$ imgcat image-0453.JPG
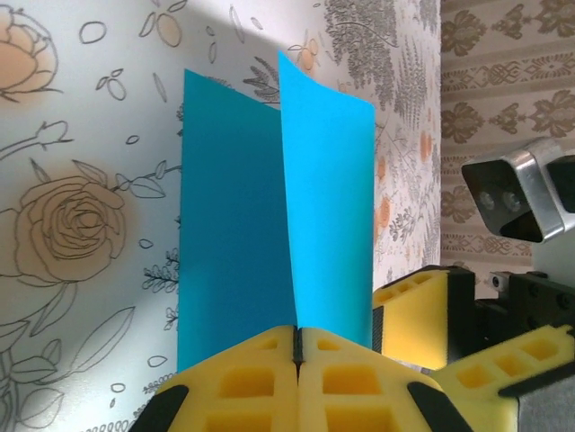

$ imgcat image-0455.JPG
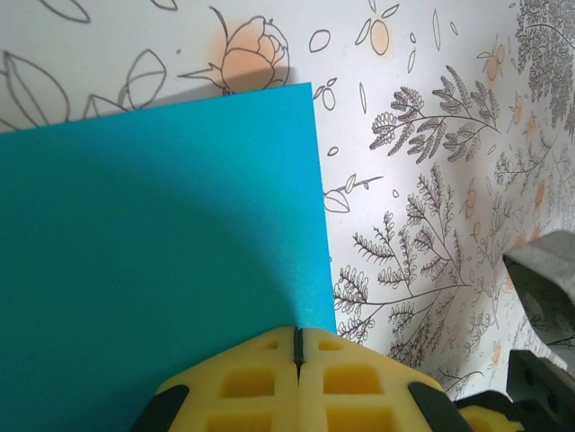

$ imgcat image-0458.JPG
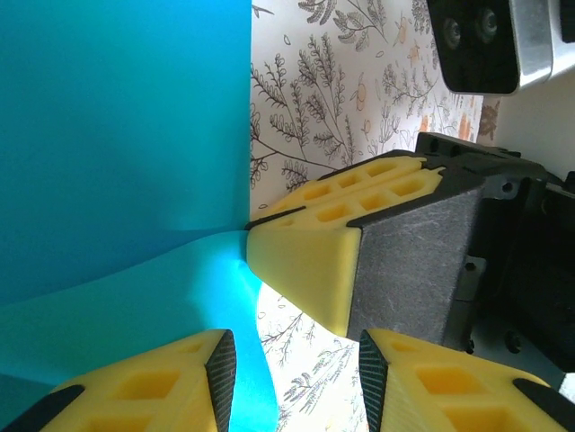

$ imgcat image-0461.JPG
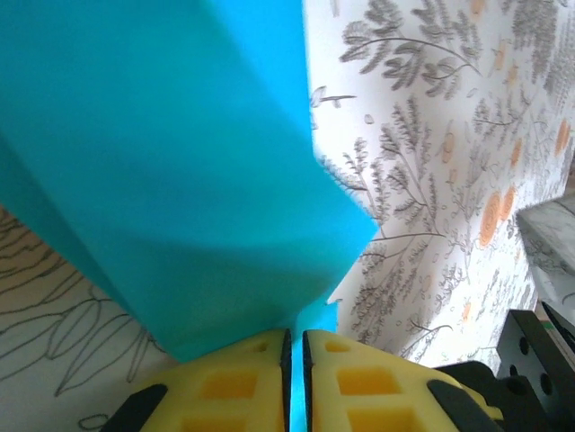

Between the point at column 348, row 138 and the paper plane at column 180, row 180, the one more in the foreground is the paper plane at column 180, row 180.
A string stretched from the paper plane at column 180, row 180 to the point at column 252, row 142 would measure 1.8 cm.
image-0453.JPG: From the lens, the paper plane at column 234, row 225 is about 13.0 cm away.
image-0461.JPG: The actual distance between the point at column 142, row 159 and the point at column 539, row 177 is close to 38.5 cm.
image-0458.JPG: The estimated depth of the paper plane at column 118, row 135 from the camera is 8.0 cm.
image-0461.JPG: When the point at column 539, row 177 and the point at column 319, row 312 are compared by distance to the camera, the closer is the point at column 319, row 312.
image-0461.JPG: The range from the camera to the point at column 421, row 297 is 17.6 cm.
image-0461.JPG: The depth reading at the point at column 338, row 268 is 10.5 cm.
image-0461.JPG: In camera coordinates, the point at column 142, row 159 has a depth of 5.7 cm.
